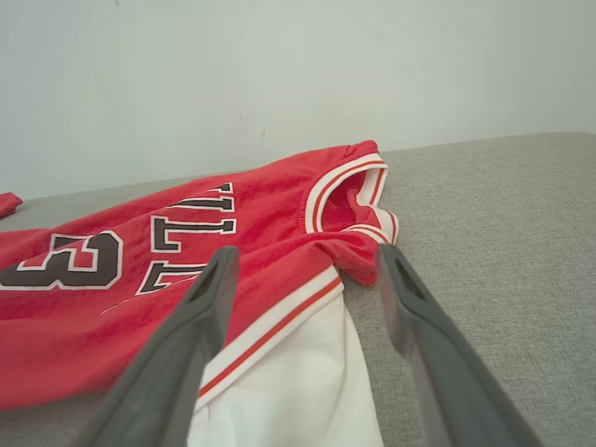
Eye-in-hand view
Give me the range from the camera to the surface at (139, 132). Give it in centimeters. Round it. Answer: 69
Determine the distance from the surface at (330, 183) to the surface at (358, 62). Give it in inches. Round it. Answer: 15
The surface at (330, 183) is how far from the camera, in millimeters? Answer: 302
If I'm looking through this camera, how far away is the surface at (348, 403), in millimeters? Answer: 165
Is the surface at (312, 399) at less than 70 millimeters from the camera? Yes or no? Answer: No
